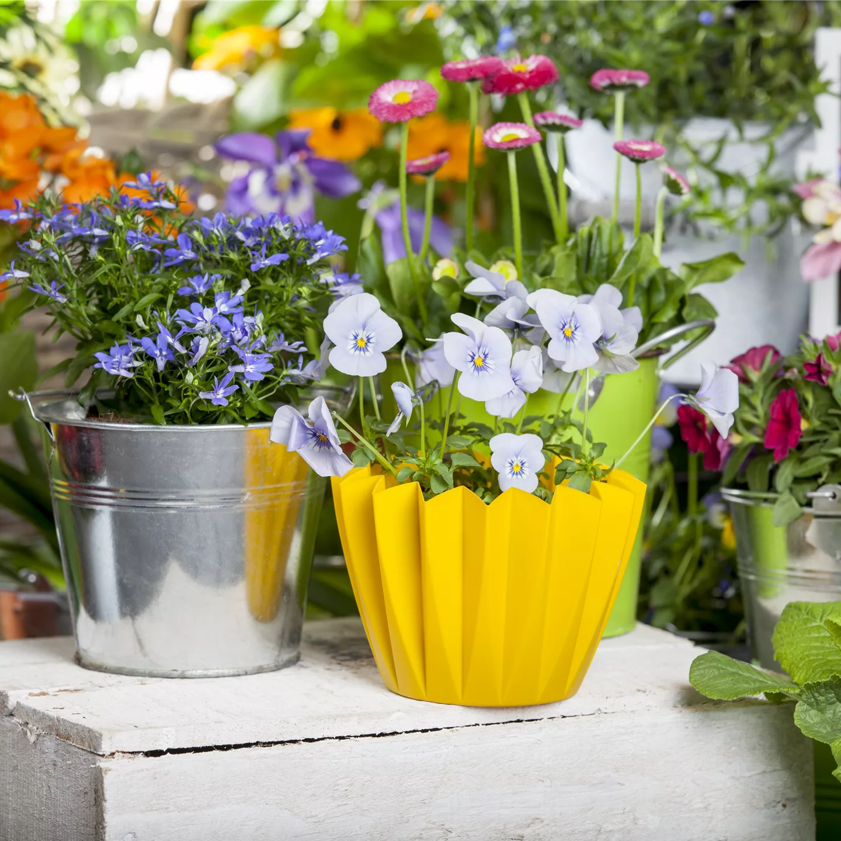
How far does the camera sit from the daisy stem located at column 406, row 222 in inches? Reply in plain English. Depth: 29.9 inches.
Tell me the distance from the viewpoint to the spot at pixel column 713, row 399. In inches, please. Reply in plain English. About 27.8 inches from the camera.
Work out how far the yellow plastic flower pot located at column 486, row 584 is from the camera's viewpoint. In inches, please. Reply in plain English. About 26.2 inches from the camera.
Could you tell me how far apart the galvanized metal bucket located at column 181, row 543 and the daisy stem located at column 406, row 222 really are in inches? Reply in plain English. ~7.5 inches
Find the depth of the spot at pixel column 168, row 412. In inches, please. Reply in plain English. Roughly 27.7 inches.
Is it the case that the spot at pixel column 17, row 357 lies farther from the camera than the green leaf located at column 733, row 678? yes
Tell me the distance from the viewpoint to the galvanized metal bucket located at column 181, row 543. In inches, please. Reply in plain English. It's roughly 28.1 inches from the lens.
